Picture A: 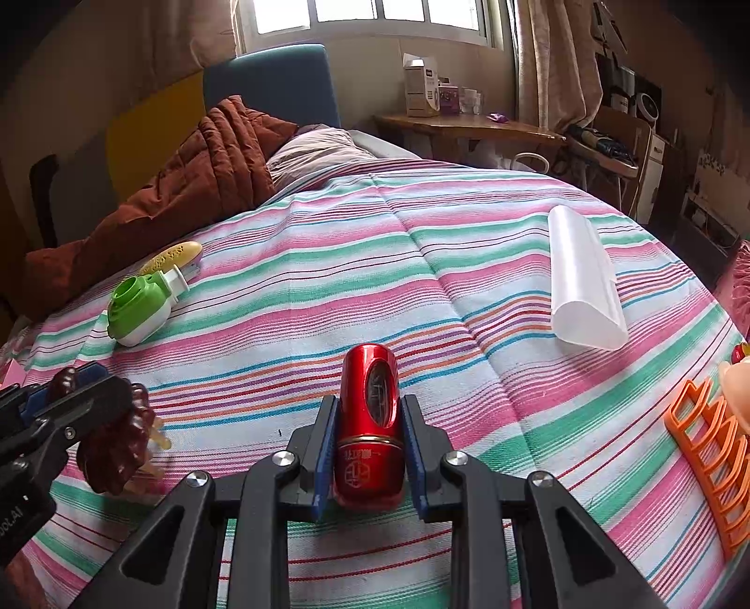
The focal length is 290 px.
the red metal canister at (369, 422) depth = 9.9 centimeters
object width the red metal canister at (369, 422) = 2.4 centimeters
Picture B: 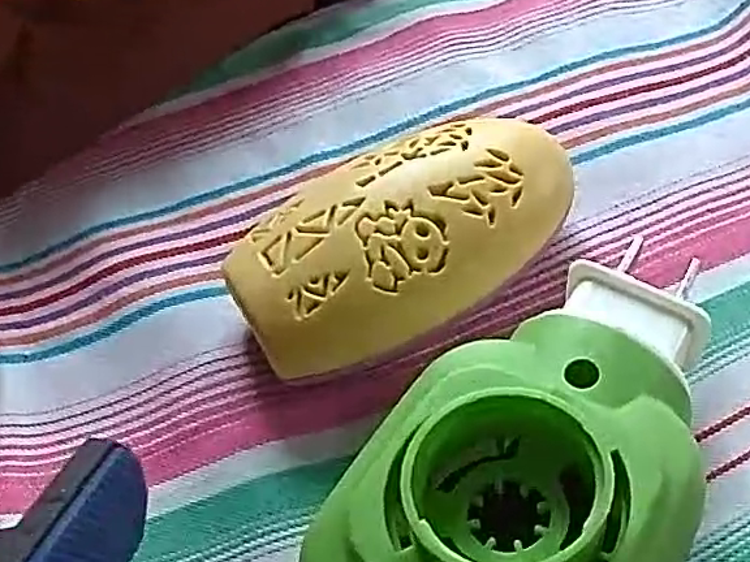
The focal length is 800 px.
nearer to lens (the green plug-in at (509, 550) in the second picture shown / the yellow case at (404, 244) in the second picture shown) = The green plug-in
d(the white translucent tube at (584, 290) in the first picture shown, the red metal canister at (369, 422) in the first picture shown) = 13.5 centimeters
